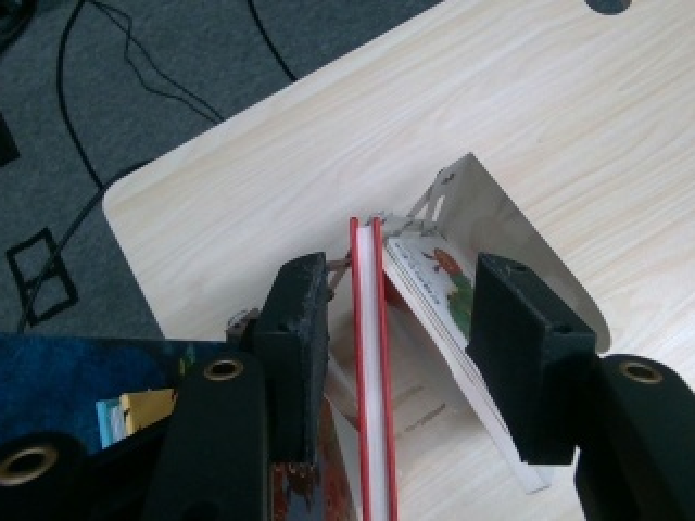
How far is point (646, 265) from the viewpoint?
413 mm

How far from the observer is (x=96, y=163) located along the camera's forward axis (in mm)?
1193

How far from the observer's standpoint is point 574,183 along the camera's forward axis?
434 millimetres

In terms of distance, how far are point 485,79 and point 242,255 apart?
29.4 centimetres

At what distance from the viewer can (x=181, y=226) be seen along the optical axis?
450mm

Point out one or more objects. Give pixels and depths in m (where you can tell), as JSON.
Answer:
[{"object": "red book", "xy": [368, 359]}, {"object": "bookend", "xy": [507, 229], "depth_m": 0.284}]

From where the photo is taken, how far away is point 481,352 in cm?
9.8

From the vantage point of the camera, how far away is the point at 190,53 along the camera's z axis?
1254mm

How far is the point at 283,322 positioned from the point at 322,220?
1.214ft

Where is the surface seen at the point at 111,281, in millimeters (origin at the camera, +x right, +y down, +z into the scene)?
(-553, 48, 1119)

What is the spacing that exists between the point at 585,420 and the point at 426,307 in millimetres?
203

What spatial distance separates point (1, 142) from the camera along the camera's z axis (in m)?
1.214

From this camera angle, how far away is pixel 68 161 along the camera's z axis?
120.0 cm

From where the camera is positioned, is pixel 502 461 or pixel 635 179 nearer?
pixel 502 461

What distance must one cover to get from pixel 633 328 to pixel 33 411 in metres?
0.430

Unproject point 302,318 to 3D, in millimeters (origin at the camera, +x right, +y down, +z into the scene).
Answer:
(-7, 9, 77)

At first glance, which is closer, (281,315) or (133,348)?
(281,315)

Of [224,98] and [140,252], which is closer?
[140,252]
